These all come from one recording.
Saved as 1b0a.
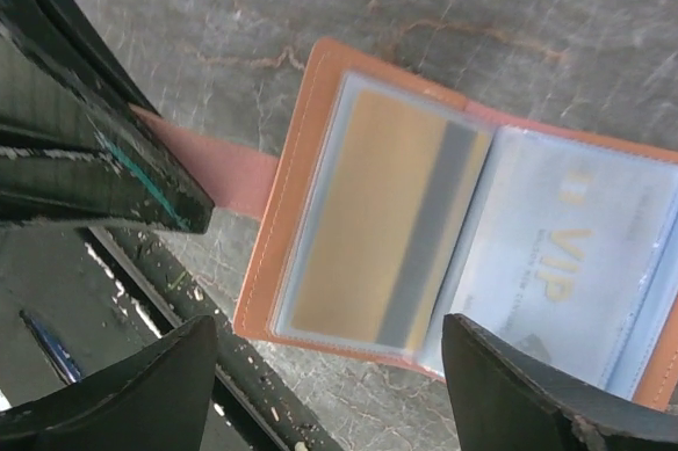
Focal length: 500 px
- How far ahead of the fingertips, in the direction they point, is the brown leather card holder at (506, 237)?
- 40 millimeters
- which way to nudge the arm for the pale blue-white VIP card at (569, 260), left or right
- Right
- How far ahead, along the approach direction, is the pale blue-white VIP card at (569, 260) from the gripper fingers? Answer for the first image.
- 30 millimeters
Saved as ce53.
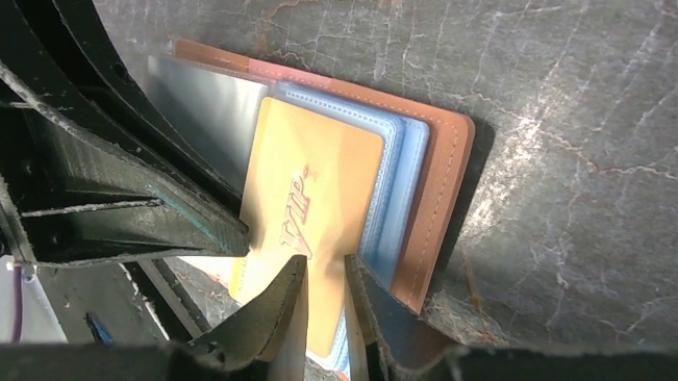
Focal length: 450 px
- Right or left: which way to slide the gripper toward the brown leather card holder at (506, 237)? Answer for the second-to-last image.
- Right
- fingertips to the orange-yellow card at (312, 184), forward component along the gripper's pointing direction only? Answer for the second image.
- 24 millimeters
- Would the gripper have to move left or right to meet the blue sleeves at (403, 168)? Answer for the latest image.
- Right
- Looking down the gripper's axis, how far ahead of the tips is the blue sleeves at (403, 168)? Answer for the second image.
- 15 millimeters
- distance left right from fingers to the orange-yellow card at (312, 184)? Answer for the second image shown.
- 5 millimeters left
